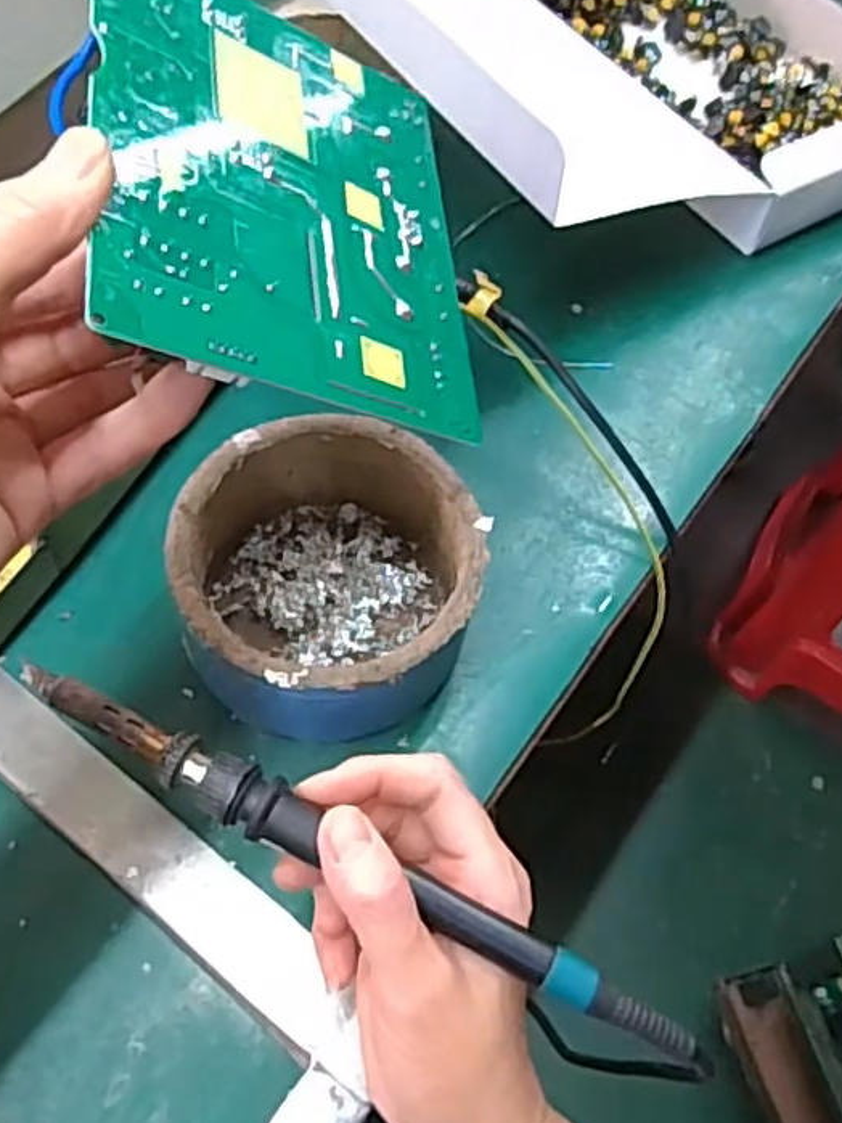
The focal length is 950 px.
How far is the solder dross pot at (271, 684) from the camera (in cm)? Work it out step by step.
Edges: (327, 412), (325, 743)
True size ≈ 13.8 cm
Size in the image = √((327 - 325)² + (743 - 412)²) = 331 px
Depth = focal length · true size / size in the image = 950 · 13.8 / 331 = 39.6 cm
